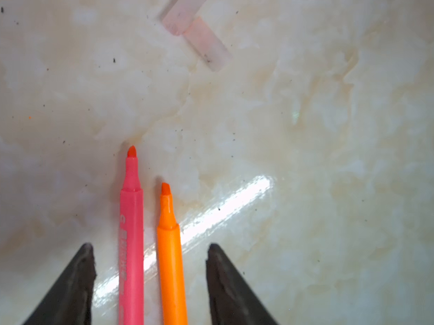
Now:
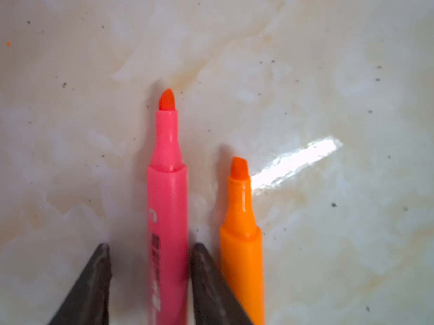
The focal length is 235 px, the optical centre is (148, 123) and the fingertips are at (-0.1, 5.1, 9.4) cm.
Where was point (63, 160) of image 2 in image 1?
[59, 189]
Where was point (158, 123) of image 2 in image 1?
[127, 165]
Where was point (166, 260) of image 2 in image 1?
[131, 246]
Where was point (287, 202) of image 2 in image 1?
[195, 208]
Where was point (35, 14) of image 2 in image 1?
[48, 101]
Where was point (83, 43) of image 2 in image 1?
[77, 118]
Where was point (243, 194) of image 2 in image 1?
[168, 203]
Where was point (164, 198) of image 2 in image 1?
[130, 207]
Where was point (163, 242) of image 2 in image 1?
[129, 234]
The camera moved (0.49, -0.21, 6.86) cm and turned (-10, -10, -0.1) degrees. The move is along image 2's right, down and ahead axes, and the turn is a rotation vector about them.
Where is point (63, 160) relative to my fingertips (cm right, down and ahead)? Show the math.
In image 1: (59, 189)
Lens distortion: small
Without the rotation = (59, 189) rotated by (10, 10, 0.1) degrees = (105, 144)
Parallax in x = 105 − 63 = 42 px
Pixels from centre = 105 − 148 = -43 px
Depth = (focal length × move right − pixels from centre × move ahead) / parallax = (235 × 0.49 − (-43) × 6.86) / 42 = (115.15 − (-294.98)) / 42 = 410.13 / 42 = 9.8 cm
Right of the camera = (x − centre x) × depth / focal length = (63 − 148) × 9.8 / 235 = -3.5 cm
Down from the camera = (y − centre y) × depth / focal length = (160 − 123) × 9.8 / 235 = 1.5 cm
From the fingertips = (right, down, depth) − fingertips = (-3.5, 1.5, 9.8) − (-0.1, 5.1, 9.4) = (-3.4, -3.6, 0.4) cm
Between the fingers? no
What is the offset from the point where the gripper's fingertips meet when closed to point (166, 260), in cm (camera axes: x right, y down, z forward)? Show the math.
In image 1: (131, 246)
Lens distortion: small
Without the rotation = (131, 246) rotated by (10, 10, 0.1) degrees = (172, 198)
Parallax in y = 198 − 260 = -62 px
Pixels from centre = 198 − 123 = 75 px
Depth = (focal length × move down − pixels from centre × move ahead) / parallax = (235 × (-0.21) − 75 × 6.86) / (-62) = (-49.35 − 514.5) / (-62) = -563.85 / (-62) = 9.1 cm
Right of the camera ≈ 0.7 cm
Down from the camera ≈ 5.0 cm
From the fingertips = (right, down, depth) − fingertips = (0.7, 5.0, 9.1) − (-0.1, 5.1, 9.4) = (0.8, -0.1, -0.3) cm
Between the fingers? yes
